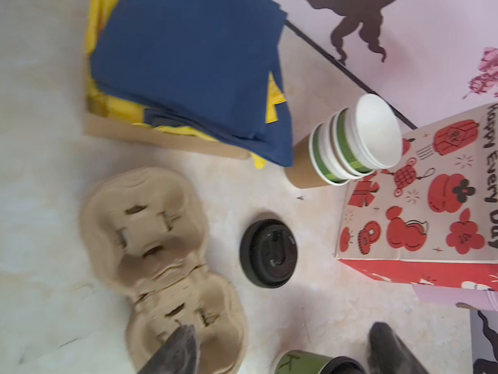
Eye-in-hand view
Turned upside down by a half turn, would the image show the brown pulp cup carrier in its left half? no
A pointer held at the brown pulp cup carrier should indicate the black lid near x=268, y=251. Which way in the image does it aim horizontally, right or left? right
